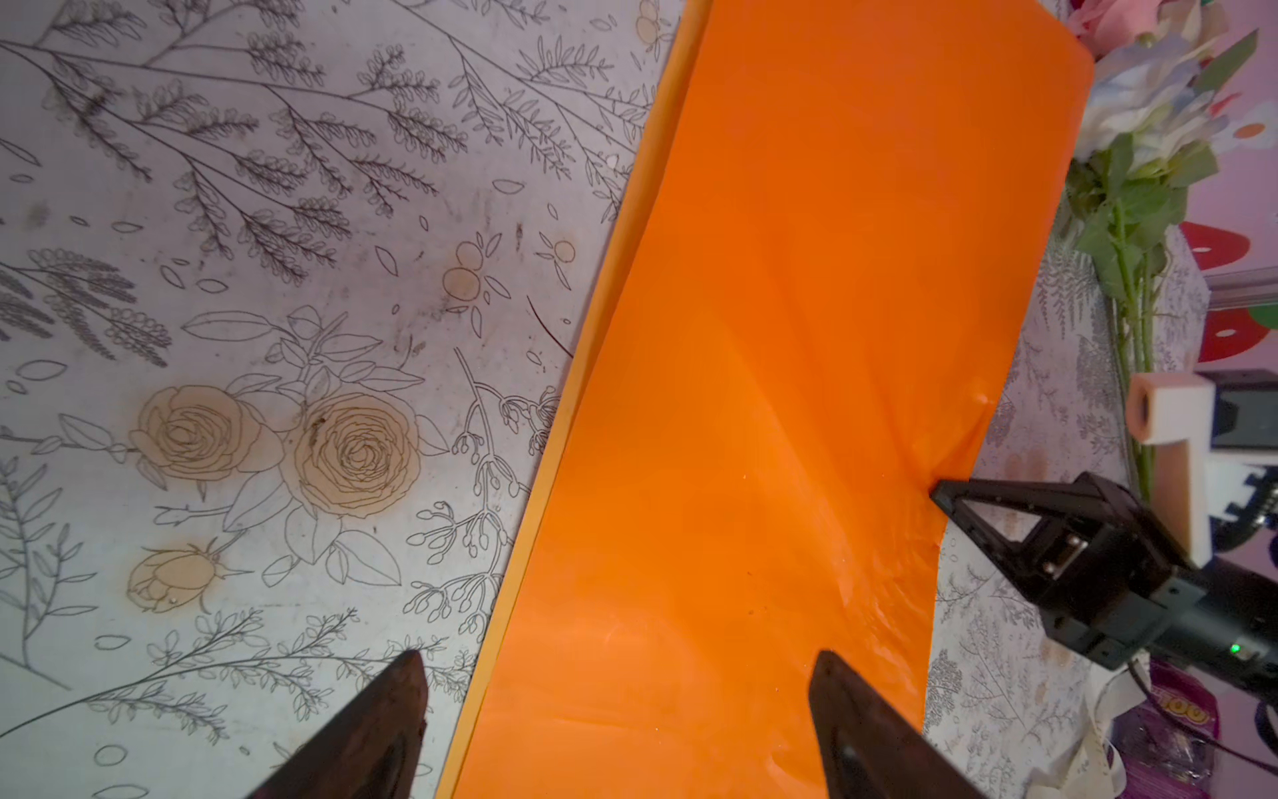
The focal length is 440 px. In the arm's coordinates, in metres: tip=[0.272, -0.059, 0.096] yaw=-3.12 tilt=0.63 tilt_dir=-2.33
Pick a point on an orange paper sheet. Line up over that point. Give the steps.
Orange paper sheet: pixel (796, 384)
Spot straight below the gripper: (512, 552)
Offset right in the image ≈ 0.139 m
Offset up in the image ≈ 0.061 m
Image right, in the arm's axes = (cos(yaw), sin(yaw)) = (cos(-3.12), sin(-3.12)) = (-1.000, -0.022)
Image up, in the arm's axes = (-sin(yaw), cos(yaw)) = (0.022, -1.000)
Move = offset right × image right + offset up × image up = 0.139 × (-1.000, -0.022) + 0.061 × (0.022, -1.000) = (-0.138, -0.064) m
Target = tip + move = (0.272, -0.059) + (-0.138, -0.064) = (0.134, -0.123) m
Length of the move = √((-0.138)² + (-0.064)²) = 0.152 m
Already lined up (within 0.02 m)? 0.152 ≥ 0.02, so no
